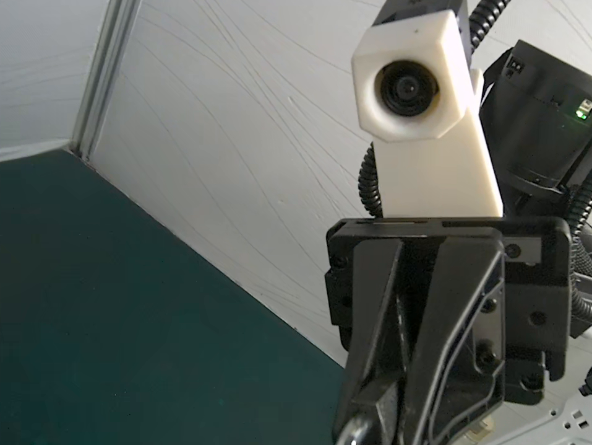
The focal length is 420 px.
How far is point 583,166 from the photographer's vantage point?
0.212m

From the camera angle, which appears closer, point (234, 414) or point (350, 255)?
point (350, 255)

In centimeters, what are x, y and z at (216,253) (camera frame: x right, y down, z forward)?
(-15.3, 5.9, 84.1)

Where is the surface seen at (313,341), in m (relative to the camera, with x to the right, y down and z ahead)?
(0.037, 0.220, 0.819)

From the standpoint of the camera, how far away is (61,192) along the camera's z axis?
2.396 feet

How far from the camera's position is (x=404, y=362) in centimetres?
13.9

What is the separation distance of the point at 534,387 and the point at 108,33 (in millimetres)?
819

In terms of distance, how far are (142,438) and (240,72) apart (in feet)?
1.726

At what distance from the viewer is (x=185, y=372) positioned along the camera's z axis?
23.05 inches

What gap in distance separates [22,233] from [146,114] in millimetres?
293

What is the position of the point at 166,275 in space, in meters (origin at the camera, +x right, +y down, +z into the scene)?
(-0.209, 0.082, 0.702)

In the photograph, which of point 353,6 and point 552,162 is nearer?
point 552,162

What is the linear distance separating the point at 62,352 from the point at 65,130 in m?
0.455

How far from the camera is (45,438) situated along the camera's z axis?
0.447 meters

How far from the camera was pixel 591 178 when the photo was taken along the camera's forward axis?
0.205 metres

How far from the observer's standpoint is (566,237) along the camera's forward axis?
147 mm

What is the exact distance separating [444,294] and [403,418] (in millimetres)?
43

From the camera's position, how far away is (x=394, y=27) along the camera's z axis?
135 mm

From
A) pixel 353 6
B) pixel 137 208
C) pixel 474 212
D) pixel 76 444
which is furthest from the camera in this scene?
pixel 137 208

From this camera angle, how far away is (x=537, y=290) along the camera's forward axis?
0.157 m

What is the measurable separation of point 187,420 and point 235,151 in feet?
1.385

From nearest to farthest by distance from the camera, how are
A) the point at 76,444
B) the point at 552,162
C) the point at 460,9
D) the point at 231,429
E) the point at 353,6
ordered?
the point at 460,9, the point at 552,162, the point at 76,444, the point at 231,429, the point at 353,6

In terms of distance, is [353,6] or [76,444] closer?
[76,444]
